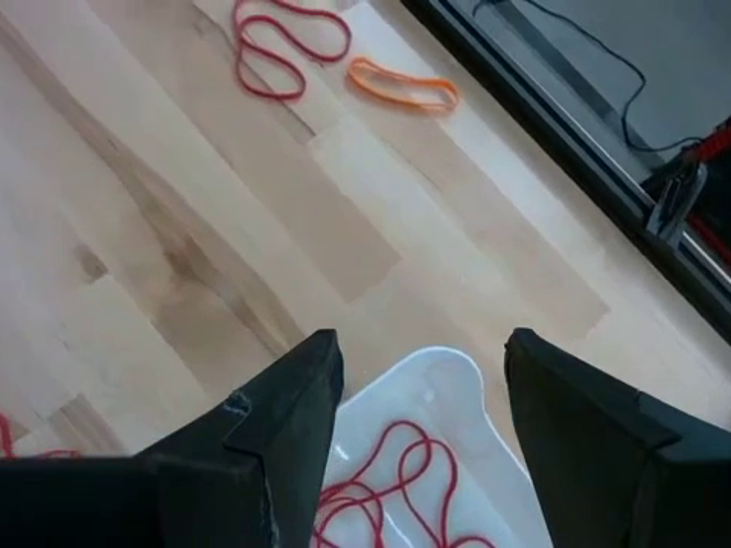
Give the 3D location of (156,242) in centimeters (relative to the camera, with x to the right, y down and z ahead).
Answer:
(-11.4, -1.7, 27.4)

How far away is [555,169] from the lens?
1.132ft

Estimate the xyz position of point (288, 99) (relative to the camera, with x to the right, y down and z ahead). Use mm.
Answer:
(-49, -112, 320)

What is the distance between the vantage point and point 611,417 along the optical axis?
67 millimetres

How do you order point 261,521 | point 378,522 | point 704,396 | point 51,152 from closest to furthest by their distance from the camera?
point 261,521 → point 378,522 → point 51,152 → point 704,396

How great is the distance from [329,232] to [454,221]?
81 millimetres

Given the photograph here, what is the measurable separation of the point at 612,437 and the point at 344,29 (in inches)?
13.61

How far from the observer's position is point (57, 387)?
243mm

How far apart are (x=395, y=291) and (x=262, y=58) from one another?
17.7cm

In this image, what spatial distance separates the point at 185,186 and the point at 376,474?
7.52 inches

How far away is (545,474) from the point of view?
8.6 centimetres

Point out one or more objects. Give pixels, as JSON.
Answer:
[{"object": "white basket", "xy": [418, 366]}]

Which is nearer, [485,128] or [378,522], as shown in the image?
[378,522]

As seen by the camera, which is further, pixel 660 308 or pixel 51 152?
pixel 660 308

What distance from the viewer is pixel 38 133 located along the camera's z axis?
0.921ft

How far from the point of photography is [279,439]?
0.063m

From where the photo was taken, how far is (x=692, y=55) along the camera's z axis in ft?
5.597

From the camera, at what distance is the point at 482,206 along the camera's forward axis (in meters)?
0.324
